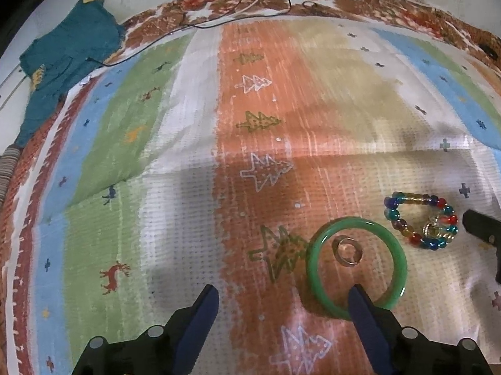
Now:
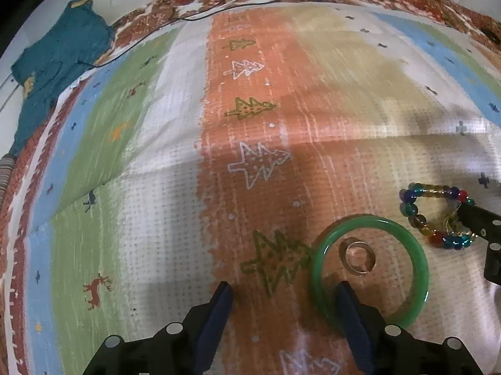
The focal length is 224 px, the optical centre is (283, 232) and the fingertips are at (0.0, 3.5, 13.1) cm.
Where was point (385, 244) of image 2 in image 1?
[370, 242]
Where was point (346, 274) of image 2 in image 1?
[337, 265]
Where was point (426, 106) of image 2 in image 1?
[413, 125]
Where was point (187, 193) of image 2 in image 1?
[204, 193]
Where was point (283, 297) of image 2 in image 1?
[284, 282]
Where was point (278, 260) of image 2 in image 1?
[281, 251]
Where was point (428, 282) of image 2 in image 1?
[407, 275]
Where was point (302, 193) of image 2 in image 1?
[302, 197]
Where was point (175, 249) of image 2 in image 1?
[191, 239]
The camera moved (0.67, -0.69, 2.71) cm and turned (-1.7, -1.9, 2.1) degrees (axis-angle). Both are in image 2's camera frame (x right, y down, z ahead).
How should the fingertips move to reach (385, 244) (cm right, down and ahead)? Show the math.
In image 1: (370, 242)
Lens distortion: small
Without the rotation = (370, 242) rotated by (1.7, 1.9, -2.1) degrees = (379, 232)
Parallax in y = 232 − 244 = -12 px
Pixels from centre = 232 − 232 = 0 px
Depth = (focal length × move down − pixels from centre × move ahead) ÷ parallax = (224 × (-0.69) − 0 × 2.71) ÷ (-12) = (-154.56 − 0) ÷ (-12) = -154.56 ÷ (-12) = 12.9 cm
Right of the camera ≈ 6.4 cm
Down from the camera ≈ 0.7 cm
Offset = (right, down, depth) − fingertips = (6.4, 0.7, 12.9) − (0.0, 3.5, 13.1) = (6.4, -2.8, -0.2) cm
Between the fingers? no
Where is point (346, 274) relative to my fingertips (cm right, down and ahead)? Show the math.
In image 1: (337, 265)
Lens distortion: small
Without the rotation = (337, 265) rotated by (1.7, 1.9, -2.1) degrees = (346, 256)
Parallax in y = 256 − 274 = -18 px
Pixels from centre = 256 − 232 = 24 px
Depth = (focal length × move down − pixels from centre × move ahead) ÷ parallax = (224 × (-0.69) − 24 × 2.71) ÷ (-18) = (-154.56 − 65.04) ÷ (-18) = -219.6 ÷ (-18) = 12.2 cm
Right of the camera ≈ 3.6 cm
Down from the camera ≈ 2.4 cm
Offset = (right, down, depth) − fingertips = (3.6, 2.4, 12.2) − (0.0, 3.5, 13.1) = (3.6, -1.1, -0.9) cm
Between the fingers? maybe
